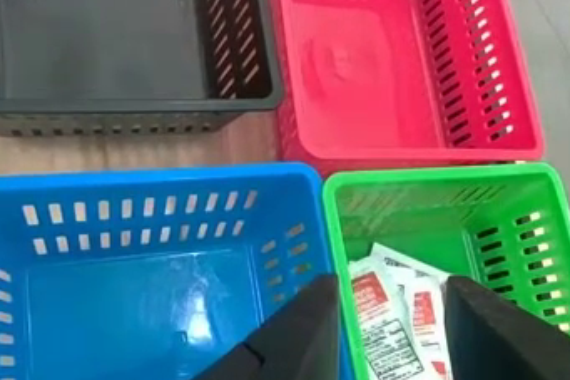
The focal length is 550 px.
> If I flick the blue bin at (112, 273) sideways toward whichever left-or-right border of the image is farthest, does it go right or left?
right
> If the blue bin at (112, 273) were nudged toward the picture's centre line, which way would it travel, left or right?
right
